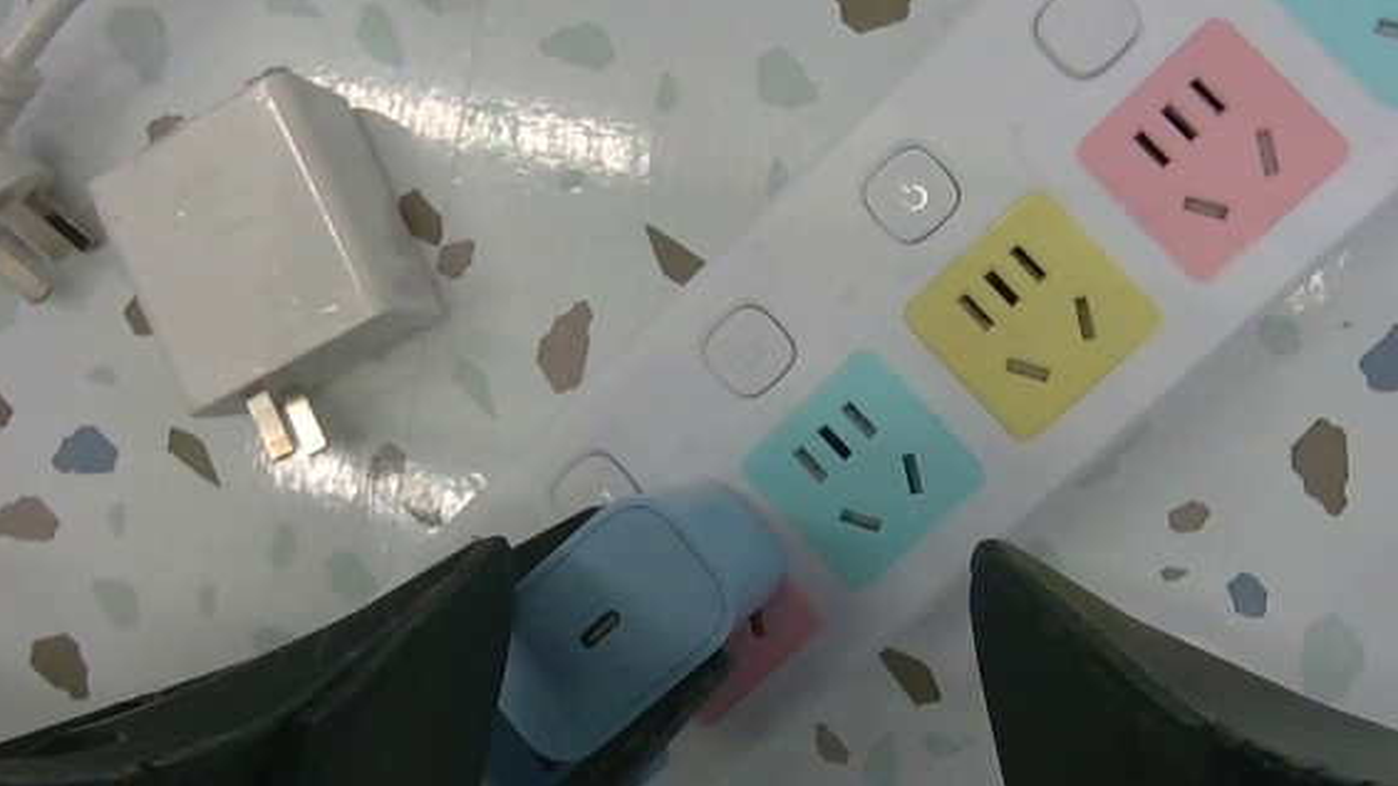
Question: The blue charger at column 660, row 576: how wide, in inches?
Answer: roughly 1.1 in

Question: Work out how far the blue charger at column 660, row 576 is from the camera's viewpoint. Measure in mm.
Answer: That's 147 mm.

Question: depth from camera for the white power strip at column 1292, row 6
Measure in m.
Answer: 0.166 m, roughly.

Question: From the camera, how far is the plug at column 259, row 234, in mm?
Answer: Approximately 201 mm.

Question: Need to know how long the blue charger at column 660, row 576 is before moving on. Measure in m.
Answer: It measures roughly 0.054 m.

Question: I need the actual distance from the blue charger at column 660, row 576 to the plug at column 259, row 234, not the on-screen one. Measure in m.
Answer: I get 0.122 m.

